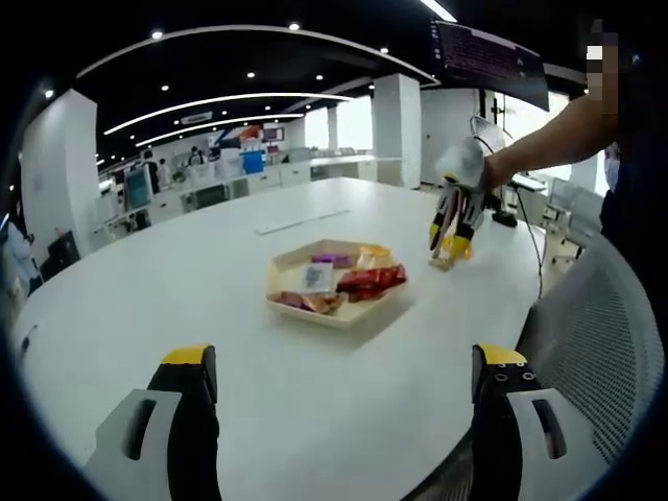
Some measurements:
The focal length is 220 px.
### Judging from the image, how far is pixel (x=237, y=324) from pixel (x=442, y=212), in cm? Roughly is fine.
Around 38cm, point to point.

### Estimate the depth separation of pixel (x=442, y=212) relative to pixel (x=237, y=324). Report lengths in cm. Roughly is fine.
10cm, approximately.

### Estimate the camera's range to pixel (x=219, y=182). Report lengths in cm. Roughly is fine.
Somewhere near 202cm.

### What's the range from the camera to pixel (x=316, y=428), in cm? Roughly is fine.
The camera is 15cm from pixel (x=316, y=428).

### Calculate the distance from pixel (x=316, y=428) to pixel (x=365, y=91). Report lengths in cm. Roughly is fine.
My estimate is 616cm.

### Compute the norm of the vector from pixel (x=448, y=184) to pixel (x=505, y=314). Report lengths in cm. Roughly is fine.
About 24cm, straight-line.

### Range to pixel (x=365, y=91), in cm? Roughly is fine.
452cm.

### Is pixel (x=505, y=314) or pixel (x=448, y=184) the nearer one?
The nearer one is pixel (x=505, y=314).

